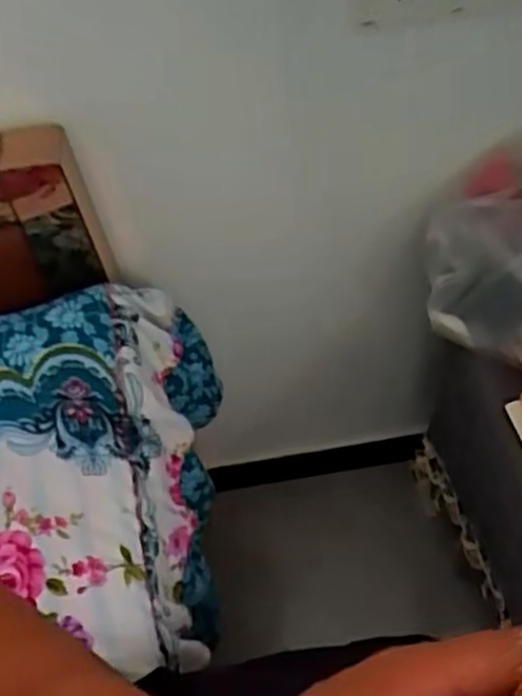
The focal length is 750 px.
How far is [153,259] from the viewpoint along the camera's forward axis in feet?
3.549

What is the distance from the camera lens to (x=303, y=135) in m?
0.932

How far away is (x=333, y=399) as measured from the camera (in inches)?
48.98

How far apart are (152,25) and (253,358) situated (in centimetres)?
66.7

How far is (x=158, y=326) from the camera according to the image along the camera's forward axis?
0.862 m

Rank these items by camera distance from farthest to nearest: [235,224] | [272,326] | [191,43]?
[272,326]
[235,224]
[191,43]

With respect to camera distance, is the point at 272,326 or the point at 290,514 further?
the point at 290,514

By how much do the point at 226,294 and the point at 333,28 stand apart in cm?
44.9

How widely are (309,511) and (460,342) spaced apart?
663 millimetres

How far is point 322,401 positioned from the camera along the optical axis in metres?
1.252

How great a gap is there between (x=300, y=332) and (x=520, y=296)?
448mm

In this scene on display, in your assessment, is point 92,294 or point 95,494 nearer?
point 95,494

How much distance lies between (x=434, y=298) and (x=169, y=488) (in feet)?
1.169

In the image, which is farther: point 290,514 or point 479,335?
point 290,514

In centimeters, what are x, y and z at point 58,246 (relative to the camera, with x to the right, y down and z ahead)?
(-23.2, -11.4, 90.9)

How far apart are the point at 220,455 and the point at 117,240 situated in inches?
17.37

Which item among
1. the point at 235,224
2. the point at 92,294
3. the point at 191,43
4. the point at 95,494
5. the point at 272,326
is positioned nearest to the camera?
the point at 191,43

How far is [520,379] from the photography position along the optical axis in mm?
758

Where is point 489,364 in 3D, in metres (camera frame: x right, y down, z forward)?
(0.245, 0.018, 0.780)

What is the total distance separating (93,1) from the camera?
0.543 meters

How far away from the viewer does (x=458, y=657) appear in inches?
8.84

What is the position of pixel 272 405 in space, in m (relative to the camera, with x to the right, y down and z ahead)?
(0.020, 0.099, 1.254)

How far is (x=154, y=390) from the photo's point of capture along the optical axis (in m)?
0.835
